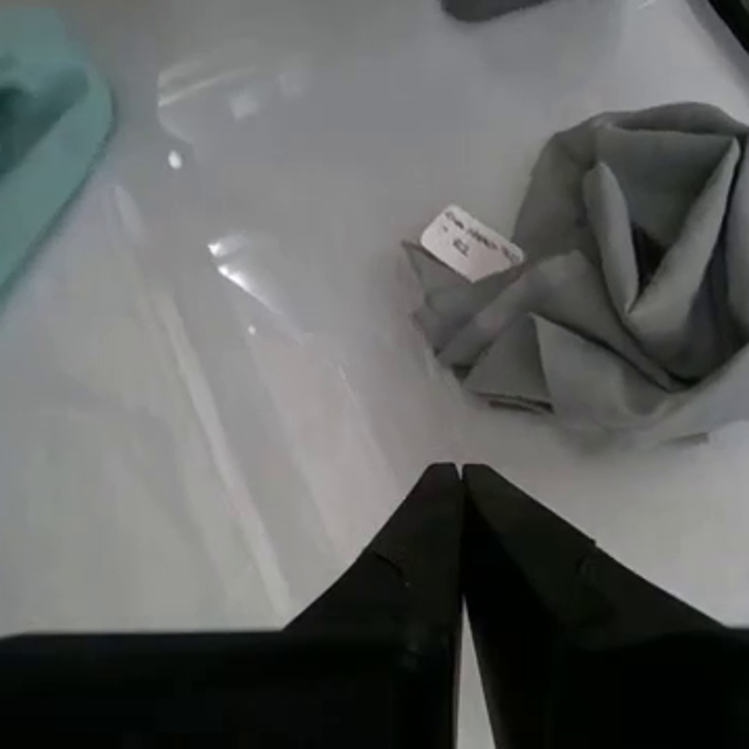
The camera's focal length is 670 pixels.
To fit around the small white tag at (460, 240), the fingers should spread 0.046 metres.
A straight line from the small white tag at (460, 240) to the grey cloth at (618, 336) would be 0.104 metres long.
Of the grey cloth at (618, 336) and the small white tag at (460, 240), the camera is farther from the small white tag.
